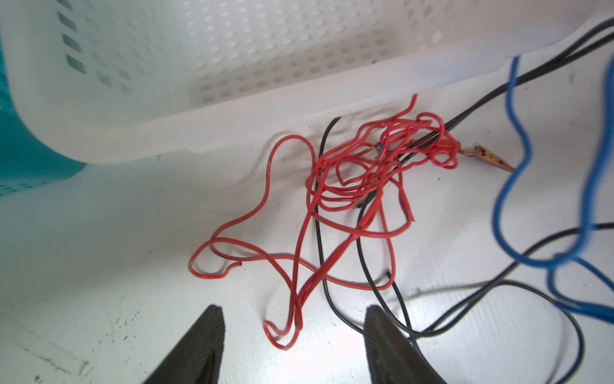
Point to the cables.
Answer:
(367,165)

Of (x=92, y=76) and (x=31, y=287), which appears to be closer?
(x=92, y=76)

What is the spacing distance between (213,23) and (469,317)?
0.32 metres

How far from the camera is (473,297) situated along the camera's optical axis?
20.2cm

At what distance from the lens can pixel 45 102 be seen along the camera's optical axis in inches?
3.43

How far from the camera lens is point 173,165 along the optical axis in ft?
0.63

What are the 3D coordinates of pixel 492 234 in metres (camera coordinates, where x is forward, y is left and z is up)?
(0.209, -0.156, -0.033)

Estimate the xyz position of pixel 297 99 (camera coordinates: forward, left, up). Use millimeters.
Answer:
(96, 4, 36)

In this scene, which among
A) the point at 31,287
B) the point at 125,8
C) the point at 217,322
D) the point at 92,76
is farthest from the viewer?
the point at 31,287

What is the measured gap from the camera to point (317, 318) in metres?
0.19

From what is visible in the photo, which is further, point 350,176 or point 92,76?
point 350,176

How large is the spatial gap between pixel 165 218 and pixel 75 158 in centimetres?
10.8

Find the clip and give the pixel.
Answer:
[486, 158]

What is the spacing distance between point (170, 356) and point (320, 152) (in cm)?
16.1

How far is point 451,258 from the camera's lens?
0.669 feet

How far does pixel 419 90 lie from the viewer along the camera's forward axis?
106 millimetres

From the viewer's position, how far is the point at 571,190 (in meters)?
0.22

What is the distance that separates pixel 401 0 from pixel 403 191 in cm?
15.2

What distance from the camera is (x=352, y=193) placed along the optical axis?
18.2cm
